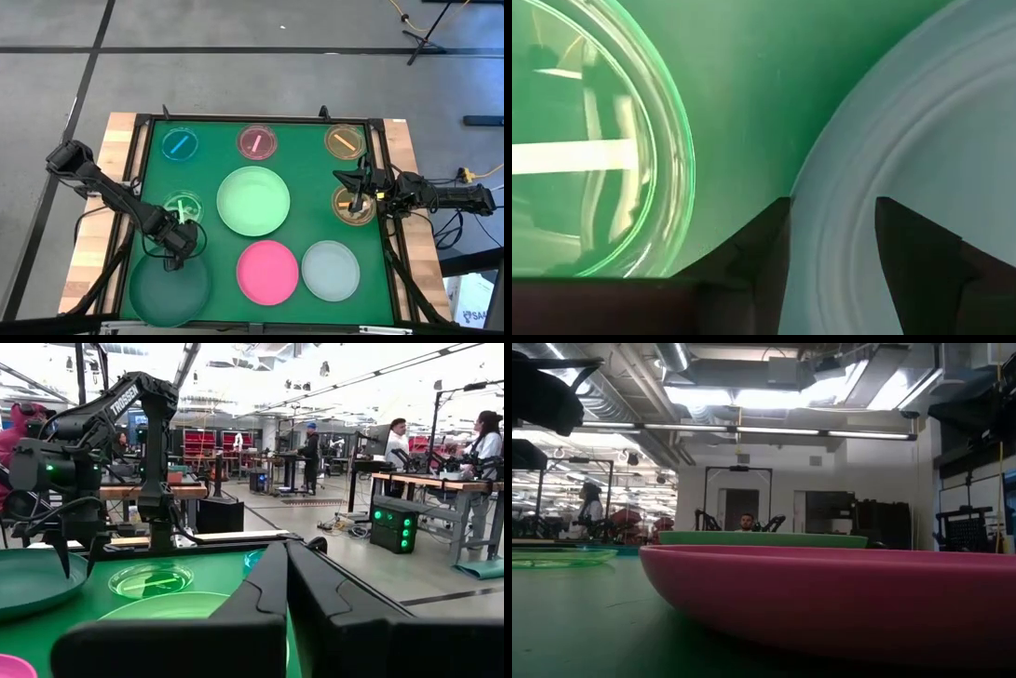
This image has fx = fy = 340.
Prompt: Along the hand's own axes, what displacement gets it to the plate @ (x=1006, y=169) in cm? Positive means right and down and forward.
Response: (7.6, 0.0, 3.4)

